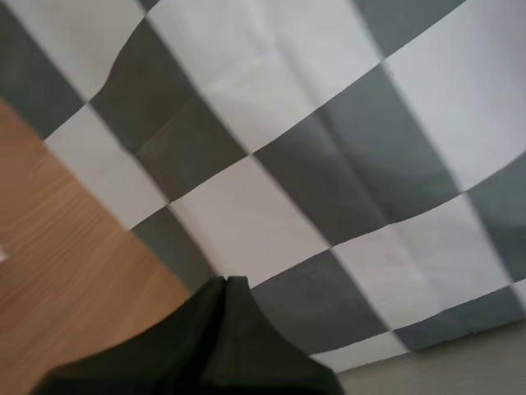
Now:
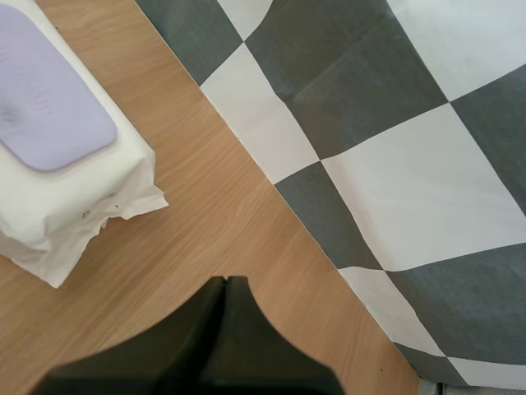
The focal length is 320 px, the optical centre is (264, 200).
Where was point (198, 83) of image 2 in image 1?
[40, 138]
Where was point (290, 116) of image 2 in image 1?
[136, 167]
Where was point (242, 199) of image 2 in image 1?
[96, 246]
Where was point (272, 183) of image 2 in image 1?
[127, 229]
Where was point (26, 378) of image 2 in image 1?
out of view
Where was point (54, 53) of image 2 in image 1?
out of view
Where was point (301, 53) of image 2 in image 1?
[138, 115]
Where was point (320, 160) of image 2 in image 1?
[166, 205]
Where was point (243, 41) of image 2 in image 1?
[85, 104]
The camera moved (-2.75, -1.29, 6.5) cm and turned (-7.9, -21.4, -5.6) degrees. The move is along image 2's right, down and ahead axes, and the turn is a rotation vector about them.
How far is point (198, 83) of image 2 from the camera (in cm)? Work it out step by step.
Match in image 1: (40, 138)
Lens distortion: small
With the camera's turn undone = (40, 138) rotated by (7.9, 21.4, 5.6) degrees = (190, 90)
Parallax in x = 190 - 198 = -8 px, too small to triangulate
Depth by eye ~ 39.5 cm
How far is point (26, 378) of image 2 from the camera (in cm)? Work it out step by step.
Match in image 1: out of view, so can't triangulate
Depth by eye ~ 21.6 cm
